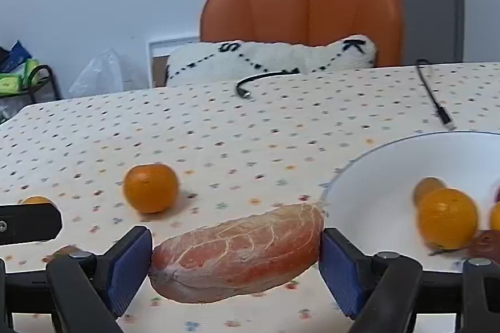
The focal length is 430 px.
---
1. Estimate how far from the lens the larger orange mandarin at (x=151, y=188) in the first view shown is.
Approximately 0.304 m.
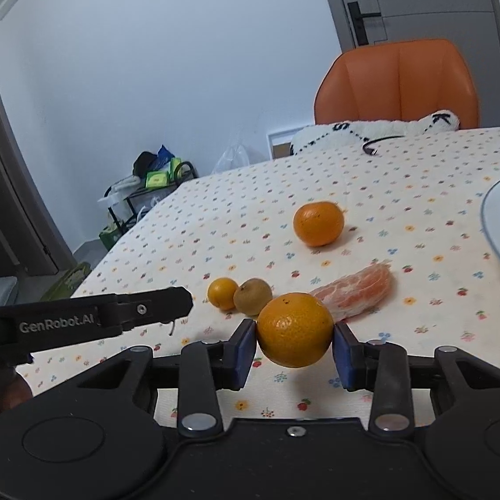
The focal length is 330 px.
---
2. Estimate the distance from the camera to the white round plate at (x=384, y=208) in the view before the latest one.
About 0.264 m.
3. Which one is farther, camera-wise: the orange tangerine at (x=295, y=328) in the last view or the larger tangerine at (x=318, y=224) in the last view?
My answer is the larger tangerine.
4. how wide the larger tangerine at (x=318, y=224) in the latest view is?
About 0.043 m across.
